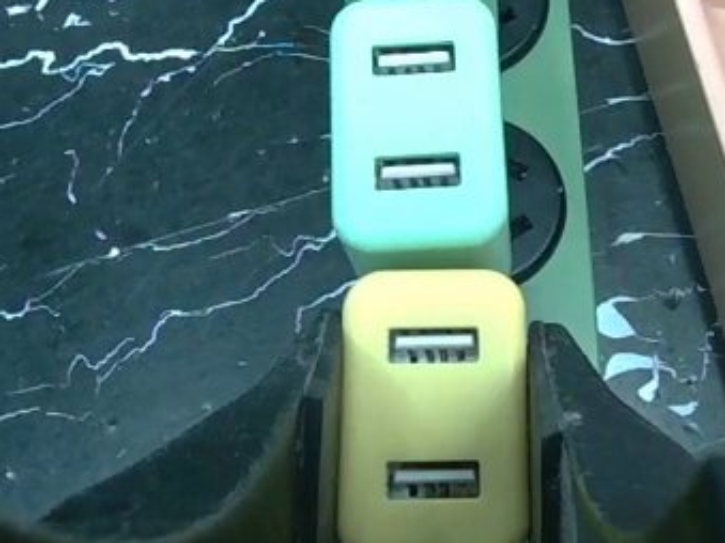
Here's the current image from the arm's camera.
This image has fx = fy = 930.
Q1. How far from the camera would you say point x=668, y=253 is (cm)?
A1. Approx. 20.1 cm

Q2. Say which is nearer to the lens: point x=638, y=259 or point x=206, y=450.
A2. Point x=206, y=450

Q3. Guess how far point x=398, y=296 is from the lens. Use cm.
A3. Approx. 12.9 cm

